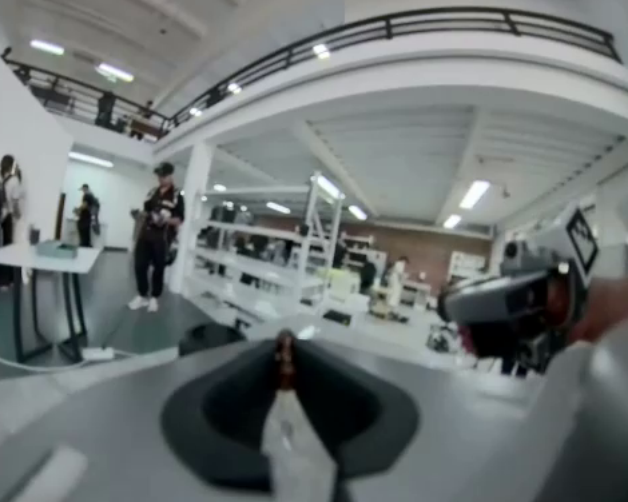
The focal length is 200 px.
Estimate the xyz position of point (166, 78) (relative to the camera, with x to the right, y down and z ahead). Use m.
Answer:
(-4.501, -5.567, 4.019)

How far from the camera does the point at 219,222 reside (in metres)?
2.296

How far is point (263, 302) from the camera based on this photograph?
2.140 meters

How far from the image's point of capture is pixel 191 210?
2.455m

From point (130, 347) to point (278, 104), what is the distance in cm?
265.0

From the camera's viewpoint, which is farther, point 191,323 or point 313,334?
point 191,323

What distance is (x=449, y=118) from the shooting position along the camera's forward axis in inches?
67.88

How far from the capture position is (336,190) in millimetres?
3961

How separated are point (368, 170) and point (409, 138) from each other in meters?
1.205

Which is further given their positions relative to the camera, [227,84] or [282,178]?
[282,178]

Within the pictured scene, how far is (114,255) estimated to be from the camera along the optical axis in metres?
3.353

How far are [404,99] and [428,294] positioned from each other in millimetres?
5885

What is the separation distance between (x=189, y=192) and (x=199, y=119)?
3.770 feet

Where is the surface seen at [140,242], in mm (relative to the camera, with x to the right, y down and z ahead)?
(-1879, -77, 1712)

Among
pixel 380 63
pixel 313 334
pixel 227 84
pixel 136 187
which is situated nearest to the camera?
pixel 313 334

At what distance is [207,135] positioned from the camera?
2.295m

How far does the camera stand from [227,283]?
2560mm

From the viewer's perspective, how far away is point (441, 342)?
3.094m

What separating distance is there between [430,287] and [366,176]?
13.897ft

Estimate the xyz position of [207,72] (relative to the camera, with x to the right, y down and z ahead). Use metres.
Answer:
(-2.936, -5.281, 4.105)

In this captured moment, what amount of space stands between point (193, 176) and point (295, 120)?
1678mm

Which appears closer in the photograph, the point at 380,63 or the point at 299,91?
the point at 380,63

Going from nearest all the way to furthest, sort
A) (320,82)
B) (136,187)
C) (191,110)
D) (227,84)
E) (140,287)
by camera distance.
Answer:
(320,82) → (140,287) → (227,84) → (191,110) → (136,187)
